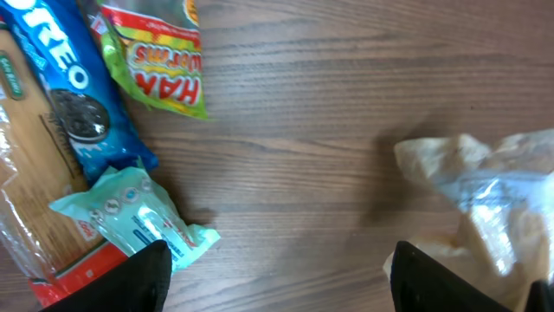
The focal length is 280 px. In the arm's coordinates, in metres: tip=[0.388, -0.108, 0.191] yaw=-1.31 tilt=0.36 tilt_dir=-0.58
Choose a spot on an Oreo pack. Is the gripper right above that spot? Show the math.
Oreo pack: at (45, 22)
Where the gripper would land: (223, 148)
Gap right in the picture ≈ -0.123 m
Gap up in the picture ≈ 0.100 m
Picture right, in the arm's axes = (cos(yaw), sin(yaw)) = (cos(-1.31), sin(-1.31)) = (0.258, -0.966)
Picture up, in the arm's axes = (-sin(yaw), cos(yaw)) = (0.966, 0.258)
Move = gap right × picture right + gap up × picture up = -0.123 × (0.258, -0.966) + 0.100 × (0.966, 0.258) = (0.065, 0.145) m
Target = tip + move = (0.388, -0.108) + (0.065, 0.145) = (0.453, 0.037) m
Length of the move = √(0.065² + 0.145²) = 0.159 m
Lined up (within 0.02 m)? 0.159 ≥ 0.02, so no
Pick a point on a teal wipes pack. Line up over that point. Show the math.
Teal wipes pack: at (125, 206)
Where the gripper would land: (223, 148)
Gap right in the picture ≈ -0.082 m
Gap up in the picture ≈ -0.035 m
Picture right, in the arm's axes = (cos(yaw), sin(yaw)) = (cos(-1.31), sin(-1.31)) = (0.258, -0.966)
Picture up, in the arm's axes = (-sin(yaw), cos(yaw)) = (0.966, 0.258)
Move = gap right × picture right + gap up × picture up = -0.082 × (0.258, -0.966) + (-0.035) × (0.966, 0.258) = (-0.055, 0.070) m
Target = tip + move = (0.388, -0.108) + (-0.055, 0.070) = (0.333, -0.038) m
Length of the move = √((-0.055)² + 0.070²) = 0.089 m
Lined up already (within 0.02 m)? 0.089 ≥ 0.02, so no
